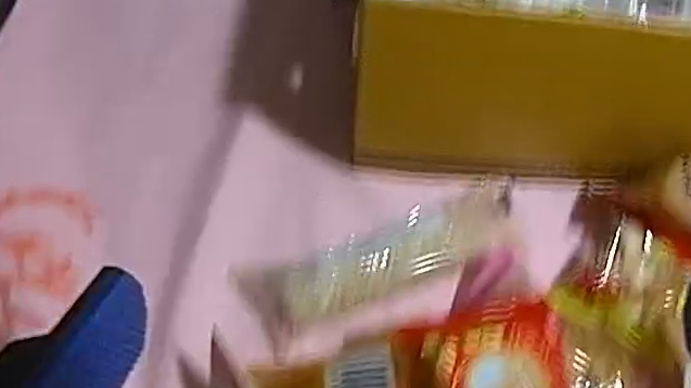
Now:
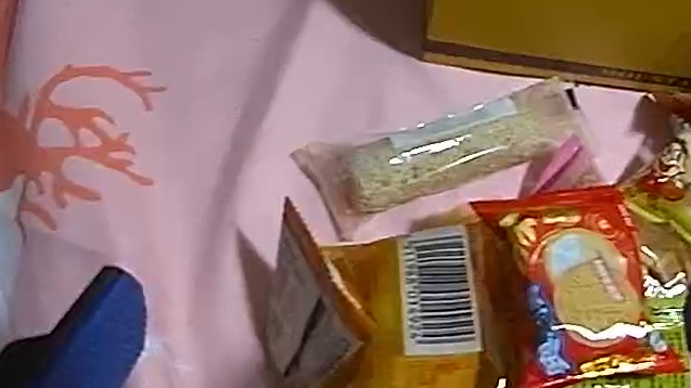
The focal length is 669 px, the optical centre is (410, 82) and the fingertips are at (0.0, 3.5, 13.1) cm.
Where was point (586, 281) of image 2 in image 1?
out of view
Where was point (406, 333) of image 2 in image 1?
out of view
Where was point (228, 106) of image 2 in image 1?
[164, 229]
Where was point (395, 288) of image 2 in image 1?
out of view
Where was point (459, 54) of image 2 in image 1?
[390, 163]
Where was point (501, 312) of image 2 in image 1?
out of view
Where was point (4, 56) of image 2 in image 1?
out of view
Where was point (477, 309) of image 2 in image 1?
out of view
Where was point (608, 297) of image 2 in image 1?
out of view
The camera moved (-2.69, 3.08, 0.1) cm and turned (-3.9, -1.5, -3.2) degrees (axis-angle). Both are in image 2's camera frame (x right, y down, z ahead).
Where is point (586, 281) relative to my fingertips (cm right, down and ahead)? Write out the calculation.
In image 1: out of view, so can't triangulate
Estimated depth ~ 21.5 cm
Right of the camera ~ 6.0 cm
Down from the camera ~ 6.8 cm
Offset = (right, down, depth) - fingertips = (6.0, 6.8, 21.5) - (0.0, 3.5, 13.1) = (6.0, 3.3, 8.4) cm
Between the fingers? no
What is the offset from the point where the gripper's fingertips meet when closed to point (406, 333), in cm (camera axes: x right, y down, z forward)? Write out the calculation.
In image 1: out of view, so can't triangulate
Estimated depth ~ 20.8 cm
Right of the camera ~ -0.1 cm
Down from the camera ~ 8.2 cm
Offset = (right, down, depth) - fingertips = (-0.1, 8.2, 20.8) - (0.0, 3.5, 13.1) = (-0.1, 4.7, 7.7) cm
Between the fingers? no
